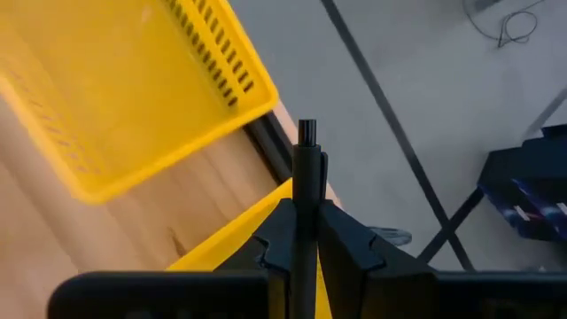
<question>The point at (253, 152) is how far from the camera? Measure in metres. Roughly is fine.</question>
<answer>0.21 m.</answer>
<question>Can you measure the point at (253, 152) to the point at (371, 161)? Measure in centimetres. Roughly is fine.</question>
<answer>121 cm or so.</answer>
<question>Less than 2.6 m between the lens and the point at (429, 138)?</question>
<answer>yes</answer>
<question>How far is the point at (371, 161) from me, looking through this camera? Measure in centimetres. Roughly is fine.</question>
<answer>The point at (371, 161) sits about 134 cm away.</answer>
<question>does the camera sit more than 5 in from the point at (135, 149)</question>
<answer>yes</answer>
